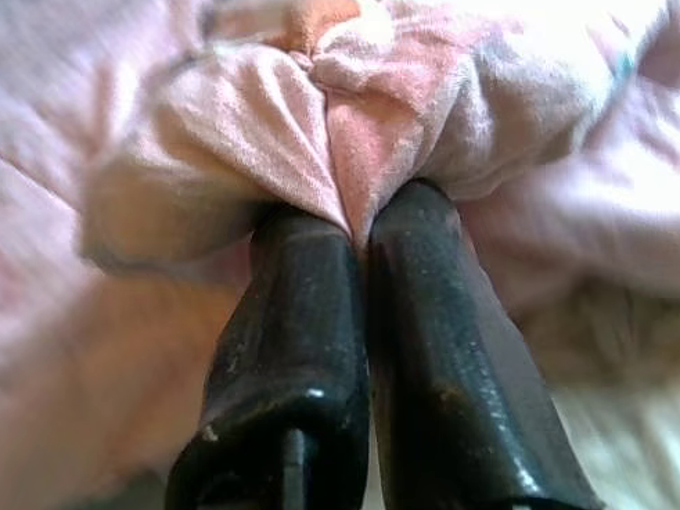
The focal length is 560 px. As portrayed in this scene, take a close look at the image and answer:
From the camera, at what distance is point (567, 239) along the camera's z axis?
210 millimetres

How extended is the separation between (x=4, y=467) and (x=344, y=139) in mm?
206

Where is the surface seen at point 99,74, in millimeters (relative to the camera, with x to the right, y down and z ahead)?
(-160, -120, 360)

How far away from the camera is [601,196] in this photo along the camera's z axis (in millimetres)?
219

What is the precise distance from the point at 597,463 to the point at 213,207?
0.23 m

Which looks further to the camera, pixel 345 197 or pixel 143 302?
pixel 143 302

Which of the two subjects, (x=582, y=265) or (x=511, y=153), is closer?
(x=511, y=153)

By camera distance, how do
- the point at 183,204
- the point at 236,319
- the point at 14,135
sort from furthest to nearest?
the point at 14,135
the point at 183,204
the point at 236,319

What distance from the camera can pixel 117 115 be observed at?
0.34m

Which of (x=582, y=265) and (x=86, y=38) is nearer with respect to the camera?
(x=582, y=265)

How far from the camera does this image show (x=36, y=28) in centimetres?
36.6

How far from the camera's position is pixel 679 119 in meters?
0.26

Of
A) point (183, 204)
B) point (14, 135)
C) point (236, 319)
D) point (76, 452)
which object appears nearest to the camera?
point (236, 319)

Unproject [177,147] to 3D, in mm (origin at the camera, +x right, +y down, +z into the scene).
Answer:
(-25, -17, 85)

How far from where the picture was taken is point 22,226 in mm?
315

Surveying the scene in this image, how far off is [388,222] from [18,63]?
37.4 centimetres

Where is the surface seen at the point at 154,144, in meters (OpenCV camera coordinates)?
(-0.030, -0.018, 0.087)

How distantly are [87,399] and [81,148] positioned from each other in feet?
0.58

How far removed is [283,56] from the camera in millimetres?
93

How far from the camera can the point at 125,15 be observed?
38.3 centimetres

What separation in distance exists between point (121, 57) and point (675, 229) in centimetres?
34.3

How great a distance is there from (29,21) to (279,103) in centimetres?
37.3

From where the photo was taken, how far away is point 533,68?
0.10m
